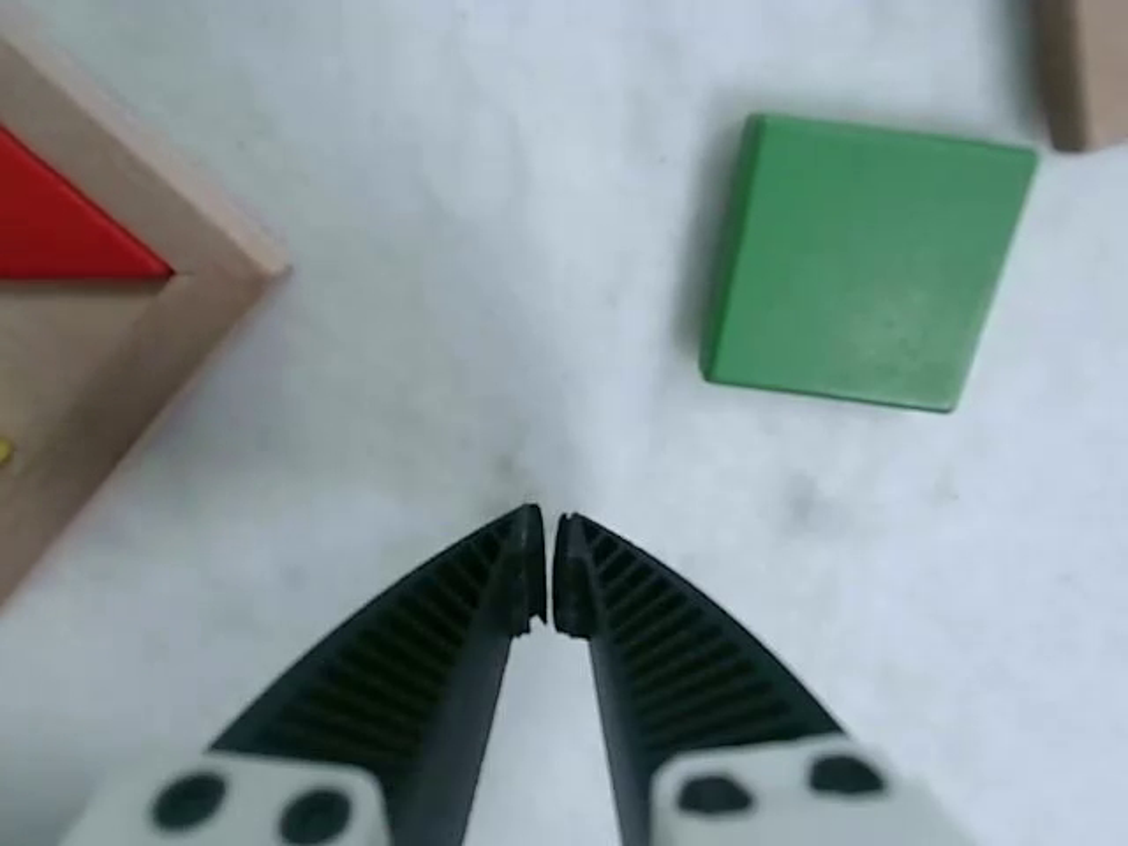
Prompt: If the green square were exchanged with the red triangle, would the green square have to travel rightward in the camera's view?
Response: no

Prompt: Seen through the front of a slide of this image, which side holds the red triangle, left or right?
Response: left

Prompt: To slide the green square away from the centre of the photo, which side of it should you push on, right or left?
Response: left

